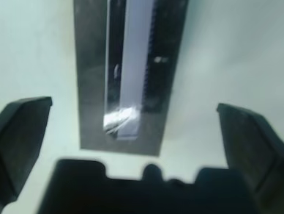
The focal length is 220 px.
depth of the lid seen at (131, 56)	4.8 inches.
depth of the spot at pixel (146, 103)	5.3 inches.
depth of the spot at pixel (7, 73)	6.2 inches.
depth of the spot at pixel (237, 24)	5.8 inches.
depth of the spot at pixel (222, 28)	5.8 inches.
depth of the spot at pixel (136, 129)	5.6 inches.
